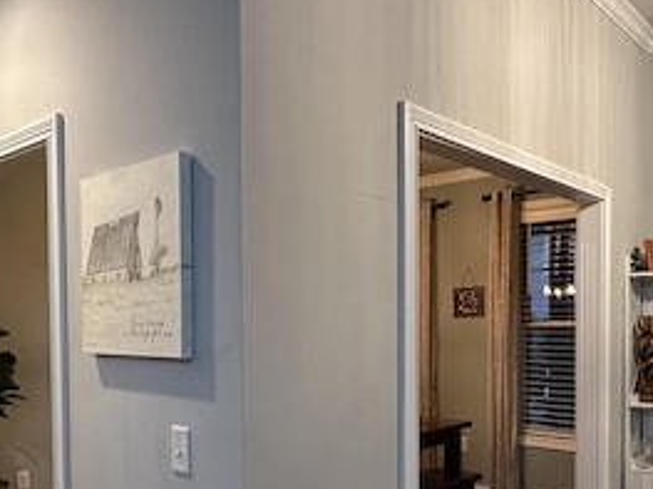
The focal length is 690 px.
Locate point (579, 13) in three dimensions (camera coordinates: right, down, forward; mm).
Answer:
(1150, -1008, 3162)

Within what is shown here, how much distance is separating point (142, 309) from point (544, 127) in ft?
5.94

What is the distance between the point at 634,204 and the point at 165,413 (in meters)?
2.83

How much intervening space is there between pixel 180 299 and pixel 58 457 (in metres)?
0.88

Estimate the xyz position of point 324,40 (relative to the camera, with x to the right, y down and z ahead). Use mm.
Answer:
(7, -511, 1901)

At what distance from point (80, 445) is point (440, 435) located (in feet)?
8.57

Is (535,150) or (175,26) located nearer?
(175,26)

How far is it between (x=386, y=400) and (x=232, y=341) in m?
0.57

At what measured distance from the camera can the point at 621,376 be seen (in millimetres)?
3364

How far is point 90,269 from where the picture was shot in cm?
211

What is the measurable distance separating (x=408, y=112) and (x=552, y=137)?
1059 millimetres

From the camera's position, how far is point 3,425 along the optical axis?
184 inches

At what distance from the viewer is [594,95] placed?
3.26 meters

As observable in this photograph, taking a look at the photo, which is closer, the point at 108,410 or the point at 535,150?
the point at 108,410

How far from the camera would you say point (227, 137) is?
67.8 inches

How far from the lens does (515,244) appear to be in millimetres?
5466

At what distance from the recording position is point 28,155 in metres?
2.56

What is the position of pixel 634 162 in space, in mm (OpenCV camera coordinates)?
(1660, -420, 3633)

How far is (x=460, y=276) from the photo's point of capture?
19.3ft

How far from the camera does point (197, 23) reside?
6.05 feet
